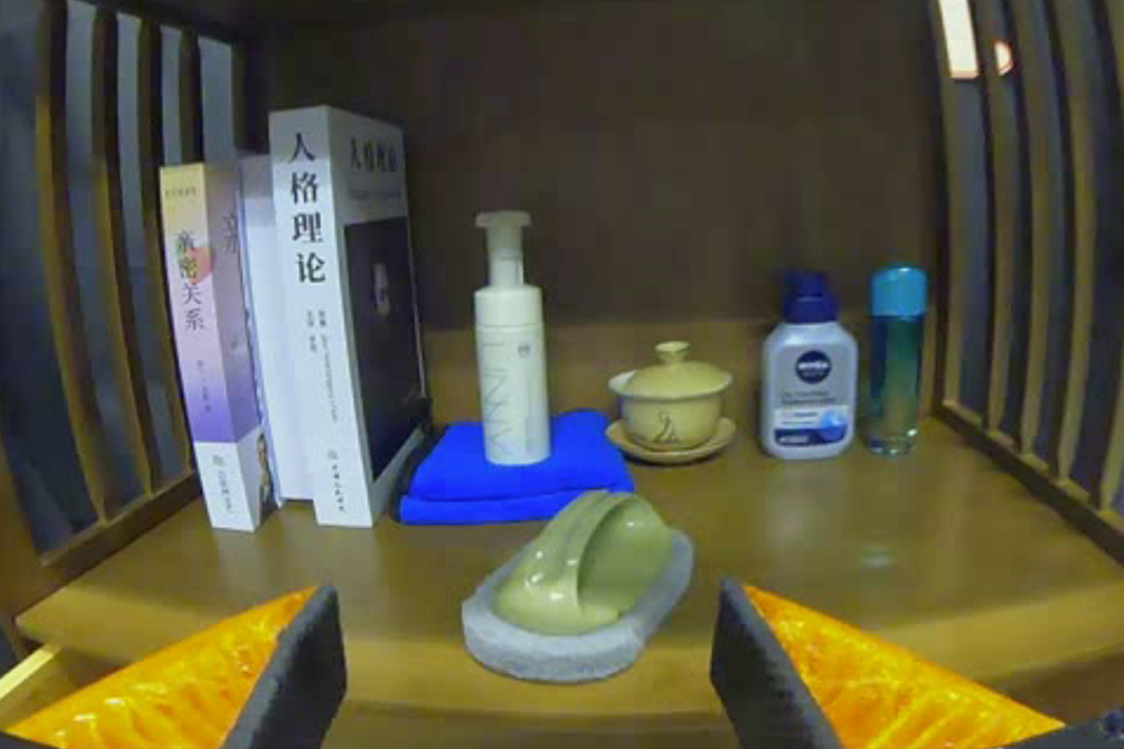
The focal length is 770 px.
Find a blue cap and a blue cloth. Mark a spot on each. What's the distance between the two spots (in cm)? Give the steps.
Blue cap: pixel (903, 286), depth ~ 44.8 cm
Blue cloth: pixel (463, 493), depth ~ 42.0 cm
Offset in the image plane ~ 30.3 cm
Depth offset = 44.8 - 42.0 = 2.8 cm
Distance = sqrt(offset in the image plane**2 + depth offset**2) = sqrt(30.3**2 + 2.8**2) = 30.4 cm
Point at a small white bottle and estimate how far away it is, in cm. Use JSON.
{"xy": [514, 387], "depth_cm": 46.9}
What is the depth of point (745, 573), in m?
0.339
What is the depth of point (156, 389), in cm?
42.8
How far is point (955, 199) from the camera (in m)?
0.500
